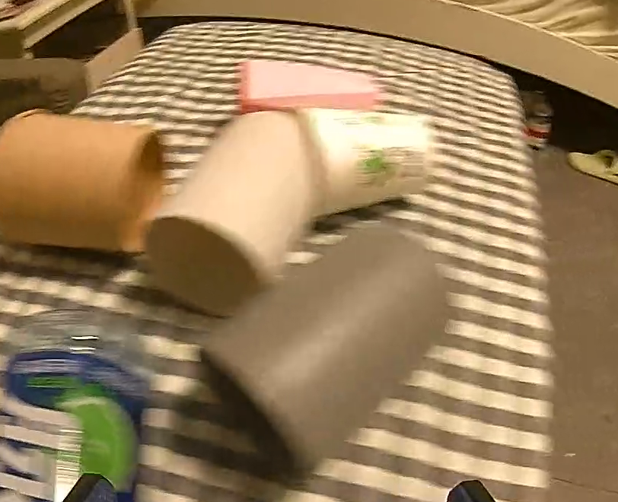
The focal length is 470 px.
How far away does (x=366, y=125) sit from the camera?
0.864 feet

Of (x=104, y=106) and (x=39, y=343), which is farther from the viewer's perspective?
(x=104, y=106)

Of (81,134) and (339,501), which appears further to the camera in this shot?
(81,134)

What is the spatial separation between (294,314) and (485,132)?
0.969ft

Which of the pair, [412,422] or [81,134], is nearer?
[412,422]

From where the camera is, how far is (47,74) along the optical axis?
0.63 metres

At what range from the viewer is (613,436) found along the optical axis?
714 millimetres

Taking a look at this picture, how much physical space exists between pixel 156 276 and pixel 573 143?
5.003ft

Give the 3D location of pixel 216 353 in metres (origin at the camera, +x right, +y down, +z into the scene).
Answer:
(-0.032, 0.035, 0.156)

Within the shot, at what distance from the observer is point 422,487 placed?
0.19 m

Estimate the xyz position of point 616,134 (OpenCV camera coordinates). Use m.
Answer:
(1.104, -0.488, 1.415)

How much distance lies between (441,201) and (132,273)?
8.05 inches

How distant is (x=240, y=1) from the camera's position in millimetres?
1189

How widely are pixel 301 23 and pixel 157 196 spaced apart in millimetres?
1133

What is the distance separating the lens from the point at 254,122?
9.94 inches

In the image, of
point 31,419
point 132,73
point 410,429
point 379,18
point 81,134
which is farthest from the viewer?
point 379,18

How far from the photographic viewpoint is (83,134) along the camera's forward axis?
23.1cm

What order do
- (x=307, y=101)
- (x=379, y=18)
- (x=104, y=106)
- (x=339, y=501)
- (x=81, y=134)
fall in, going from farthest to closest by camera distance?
(x=379, y=18) > (x=104, y=106) > (x=307, y=101) > (x=81, y=134) > (x=339, y=501)

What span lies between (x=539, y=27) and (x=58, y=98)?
3.653 feet

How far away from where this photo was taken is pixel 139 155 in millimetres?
247

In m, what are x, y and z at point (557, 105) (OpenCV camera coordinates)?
(0.840, -0.540, 1.403)

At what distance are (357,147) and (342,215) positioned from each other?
5.4 cm

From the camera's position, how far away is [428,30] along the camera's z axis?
44.38 inches
